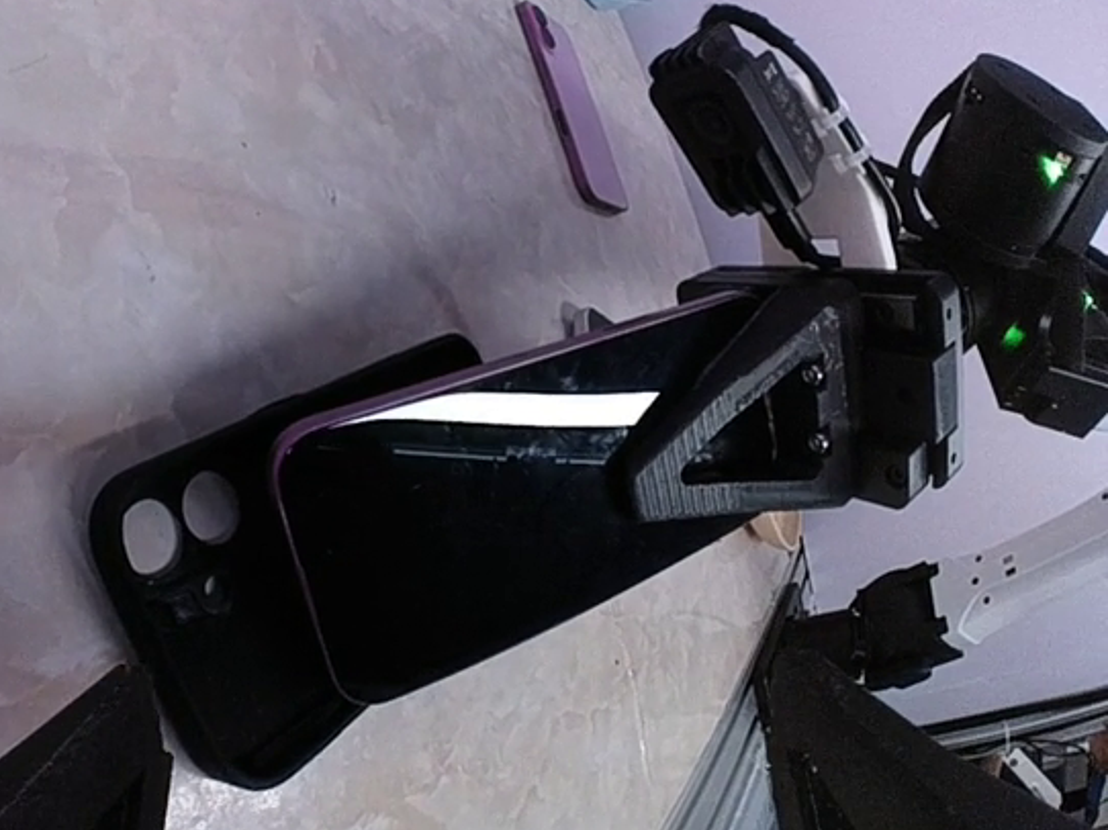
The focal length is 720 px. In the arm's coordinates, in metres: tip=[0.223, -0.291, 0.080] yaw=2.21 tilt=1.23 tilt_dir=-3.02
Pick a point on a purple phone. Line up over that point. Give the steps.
Purple phone: at (579, 123)
Where the gripper would land: (196, 700)
Gap right in the picture: about 0.215 m
Gap up in the picture: about 0.334 m
Picture right, in the arm's axes = (cos(yaw), sin(yaw)) = (cos(2.21), sin(2.21)) = (-0.597, 0.803)
Picture up, in the arm's axes = (-sin(yaw), cos(yaw)) = (-0.803, -0.597)
Move = gap right * picture right + gap up * picture up = 0.215 * (-0.597, 0.803) + 0.334 * (-0.803, -0.597) = (-0.397, -0.027) m
Goal = tip + move = (0.223, -0.291) + (-0.397, -0.027) = (-0.174, -0.318) m
Length of the move = sqrt((-0.397)^2 + (-0.027)^2) = 0.398 m
Already lined up (within 0.02 m)? 0.398 >= 0.02, so no
